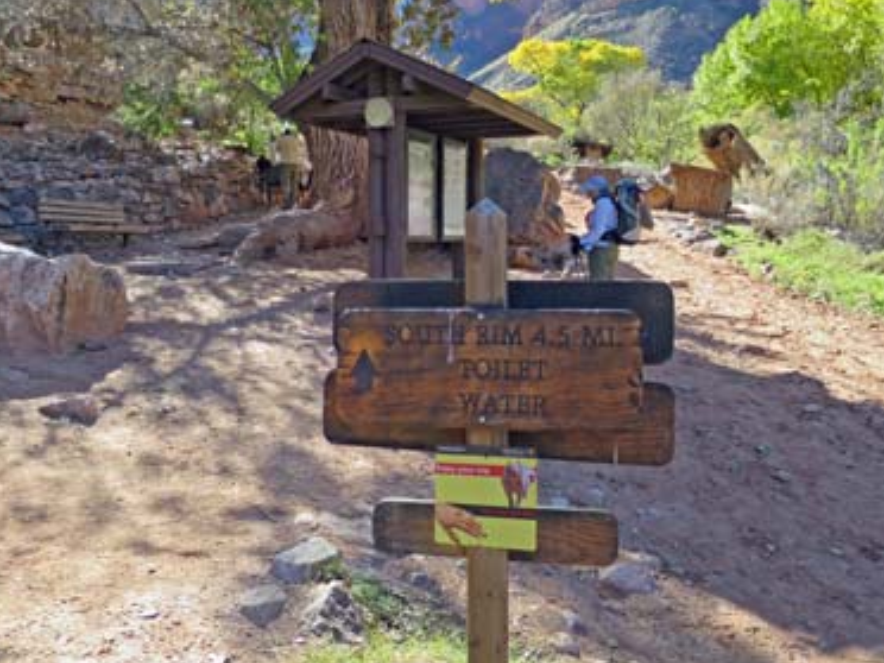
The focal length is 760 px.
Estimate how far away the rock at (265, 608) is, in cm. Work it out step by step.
Endpoints: (237, 603), (287, 603)
Physical size ~ 15.7 cm
Size in the image = 287 - 237 = 50 px
Depth = focal length * physical size / size in the image = 760 * 15.7 / 50 = 238.6 cm
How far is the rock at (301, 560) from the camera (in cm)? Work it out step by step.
Endpoints: (275, 579), (335, 546)
Physical size ~ 23.9 cm
Size in the image = sqrt((335 - 275)**2 + (579 - 546)**2) = 68 px
Depth = focal length * physical size / size in the image = 760 * 23.9 / 68 = 267.1 cm
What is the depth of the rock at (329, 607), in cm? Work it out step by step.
Endpoints: (302, 614), (364, 614)
Physical size ~ 19.3 cm
Size in the image = 364 - 302 = 62 px
Depth = focal length * physical size / size in the image = 760 * 19.3 / 62 = 236.6 cm
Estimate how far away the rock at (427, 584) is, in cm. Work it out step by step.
Endpoints: (407, 574), (443, 590)
Physical size ~ 14.8 cm
Size in the image = sqrt((443 - 407)**2 + (590 - 574)**2) = 39 px
Depth = focal length * physical size / size in the image = 760 * 14.8 / 39 = 288.4 cm
